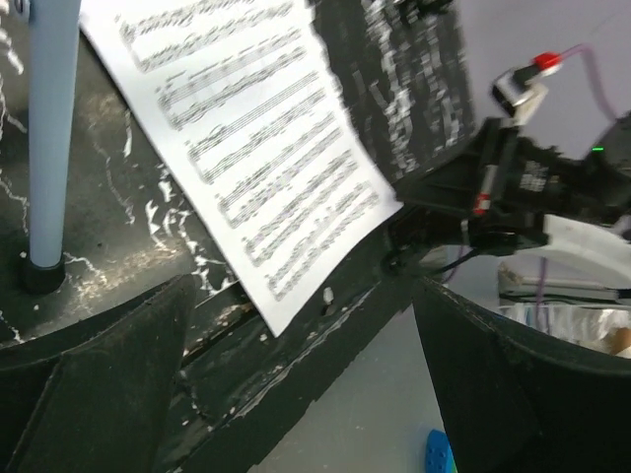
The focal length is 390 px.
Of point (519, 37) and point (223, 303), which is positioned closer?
point (223, 303)

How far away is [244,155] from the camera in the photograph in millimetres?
320

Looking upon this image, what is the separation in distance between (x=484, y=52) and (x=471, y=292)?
41.3cm

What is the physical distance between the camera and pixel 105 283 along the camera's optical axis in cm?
24.3

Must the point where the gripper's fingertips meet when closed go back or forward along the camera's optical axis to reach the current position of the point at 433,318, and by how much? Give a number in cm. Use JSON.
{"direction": "back", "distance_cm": 2.4}

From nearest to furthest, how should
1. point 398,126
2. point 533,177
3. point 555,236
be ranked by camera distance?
point 533,177, point 555,236, point 398,126

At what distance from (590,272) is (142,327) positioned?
574mm

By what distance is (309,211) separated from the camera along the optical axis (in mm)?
377

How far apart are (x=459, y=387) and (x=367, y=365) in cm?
36.4

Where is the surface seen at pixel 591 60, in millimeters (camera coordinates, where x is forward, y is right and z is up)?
(569, 422, 267)

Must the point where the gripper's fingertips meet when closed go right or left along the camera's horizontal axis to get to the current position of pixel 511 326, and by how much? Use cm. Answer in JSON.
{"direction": "right", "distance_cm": 5.2}

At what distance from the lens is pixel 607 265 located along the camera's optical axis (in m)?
0.480

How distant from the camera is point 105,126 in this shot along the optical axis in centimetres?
24.2

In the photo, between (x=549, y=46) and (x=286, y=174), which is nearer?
(x=286, y=174)

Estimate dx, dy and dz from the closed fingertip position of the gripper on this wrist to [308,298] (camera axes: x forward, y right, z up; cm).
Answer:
(22.8, 0.2, -3.9)

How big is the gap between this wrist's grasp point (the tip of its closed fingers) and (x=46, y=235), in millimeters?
126

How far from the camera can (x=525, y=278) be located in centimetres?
76.7

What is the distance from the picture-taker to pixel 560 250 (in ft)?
1.490

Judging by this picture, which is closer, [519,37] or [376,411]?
[376,411]

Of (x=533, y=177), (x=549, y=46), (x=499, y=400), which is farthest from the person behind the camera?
(x=549, y=46)

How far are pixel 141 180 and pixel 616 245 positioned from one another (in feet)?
1.780

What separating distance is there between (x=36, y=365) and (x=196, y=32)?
0.288 m

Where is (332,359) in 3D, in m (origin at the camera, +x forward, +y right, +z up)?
(0.405, 0.026, -0.126)

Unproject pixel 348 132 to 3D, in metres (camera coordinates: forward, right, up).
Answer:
(0.421, 0.044, 0.117)

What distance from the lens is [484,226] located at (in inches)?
17.82

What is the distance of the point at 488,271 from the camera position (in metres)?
0.742

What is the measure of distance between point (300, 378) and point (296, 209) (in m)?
0.162
